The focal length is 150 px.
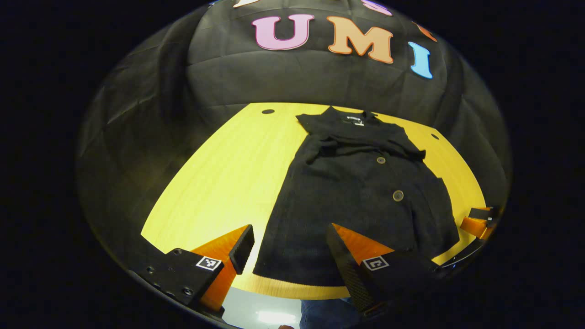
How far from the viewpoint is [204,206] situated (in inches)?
8.10

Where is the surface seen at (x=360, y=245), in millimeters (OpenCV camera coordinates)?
(54, 71, 89)

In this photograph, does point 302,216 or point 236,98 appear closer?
point 302,216

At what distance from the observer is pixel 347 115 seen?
0.478 metres

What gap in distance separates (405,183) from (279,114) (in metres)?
0.466

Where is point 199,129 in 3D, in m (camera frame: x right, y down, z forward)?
(-0.584, -0.266, 0.749)

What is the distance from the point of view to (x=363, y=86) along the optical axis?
54.6 centimetres

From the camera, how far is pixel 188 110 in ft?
2.078

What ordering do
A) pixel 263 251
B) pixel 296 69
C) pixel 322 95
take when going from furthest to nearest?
pixel 322 95 → pixel 296 69 → pixel 263 251

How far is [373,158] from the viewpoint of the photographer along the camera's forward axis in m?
0.286

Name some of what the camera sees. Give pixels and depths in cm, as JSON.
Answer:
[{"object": "yellow table", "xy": [219, 173], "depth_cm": 26.6}, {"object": "black buttoned garment", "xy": [356, 192], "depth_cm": 22.3}]

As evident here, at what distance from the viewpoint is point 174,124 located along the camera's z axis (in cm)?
53.3

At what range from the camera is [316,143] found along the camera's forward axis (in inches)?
11.99

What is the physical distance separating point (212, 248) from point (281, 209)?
129 mm

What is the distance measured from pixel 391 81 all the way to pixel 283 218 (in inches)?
32.76

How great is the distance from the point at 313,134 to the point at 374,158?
0.528 ft

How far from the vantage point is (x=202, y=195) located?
0.731 ft

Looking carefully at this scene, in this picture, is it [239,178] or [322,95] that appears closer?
[239,178]
